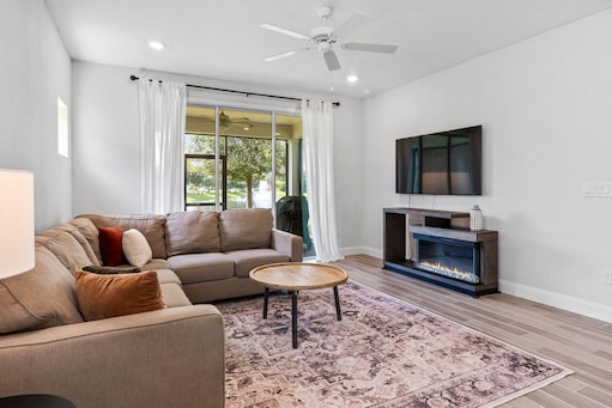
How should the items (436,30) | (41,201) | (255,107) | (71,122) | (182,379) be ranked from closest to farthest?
(182,379)
(41,201)
(436,30)
(71,122)
(255,107)

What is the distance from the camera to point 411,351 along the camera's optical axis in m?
2.61

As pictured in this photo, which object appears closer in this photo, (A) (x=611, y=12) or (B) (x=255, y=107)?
(A) (x=611, y=12)

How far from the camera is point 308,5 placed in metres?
2.95

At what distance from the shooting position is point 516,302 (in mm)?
3667

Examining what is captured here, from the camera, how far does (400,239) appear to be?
17.3 ft

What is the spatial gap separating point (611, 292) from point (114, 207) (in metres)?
5.23

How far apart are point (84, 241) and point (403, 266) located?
3.66m

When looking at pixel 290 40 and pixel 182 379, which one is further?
pixel 290 40

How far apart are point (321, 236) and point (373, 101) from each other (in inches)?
94.2

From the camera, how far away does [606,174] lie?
310cm

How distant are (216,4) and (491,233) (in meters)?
3.50

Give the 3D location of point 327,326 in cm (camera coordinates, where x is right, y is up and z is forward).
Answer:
(18, -102, 308)

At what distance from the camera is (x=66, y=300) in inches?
62.9

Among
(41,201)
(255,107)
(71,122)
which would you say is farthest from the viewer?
(255,107)

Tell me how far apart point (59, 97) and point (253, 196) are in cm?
269

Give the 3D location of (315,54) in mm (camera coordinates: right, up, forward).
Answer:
(105, 1652, 3973)

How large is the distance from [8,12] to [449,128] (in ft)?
14.3

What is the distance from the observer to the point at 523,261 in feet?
12.4

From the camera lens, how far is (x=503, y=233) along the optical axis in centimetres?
399

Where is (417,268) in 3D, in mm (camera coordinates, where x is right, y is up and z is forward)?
(1427, -825, 4682)

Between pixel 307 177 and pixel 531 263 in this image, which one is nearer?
pixel 531 263

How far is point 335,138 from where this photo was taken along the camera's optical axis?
604 centimetres
